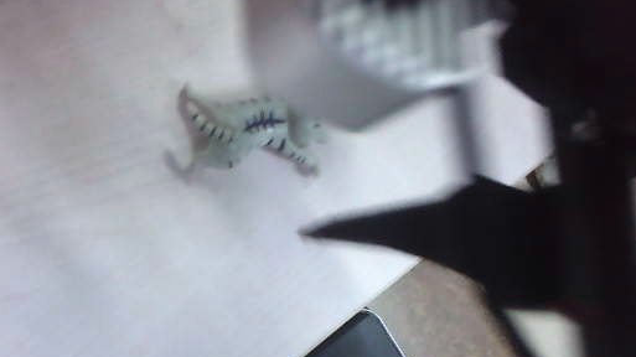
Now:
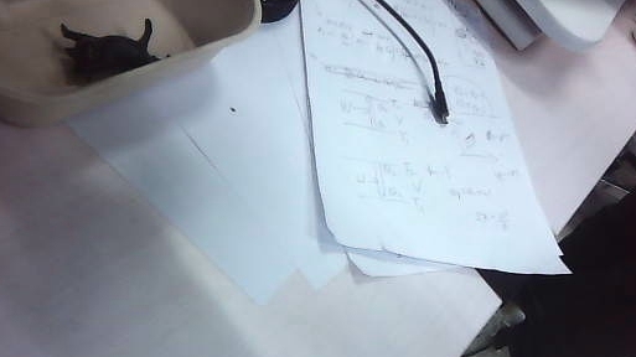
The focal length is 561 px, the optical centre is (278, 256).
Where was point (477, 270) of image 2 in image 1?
out of view
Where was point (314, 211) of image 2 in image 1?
out of view
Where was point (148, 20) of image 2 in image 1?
out of view
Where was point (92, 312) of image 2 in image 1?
out of view
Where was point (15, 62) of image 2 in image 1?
out of view
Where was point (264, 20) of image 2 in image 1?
out of view
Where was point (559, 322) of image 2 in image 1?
out of view
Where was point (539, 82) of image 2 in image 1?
out of view
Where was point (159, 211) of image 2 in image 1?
out of view
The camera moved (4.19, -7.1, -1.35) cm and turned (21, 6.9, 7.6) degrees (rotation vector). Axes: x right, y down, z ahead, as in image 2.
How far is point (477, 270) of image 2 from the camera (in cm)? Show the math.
Match in image 1: out of view, so can't triangulate
Depth by eye ≈ 41.2 cm
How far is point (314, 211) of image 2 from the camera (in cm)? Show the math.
Match in image 1: out of view, so can't triangulate
Depth by eye ≈ 36.6 cm
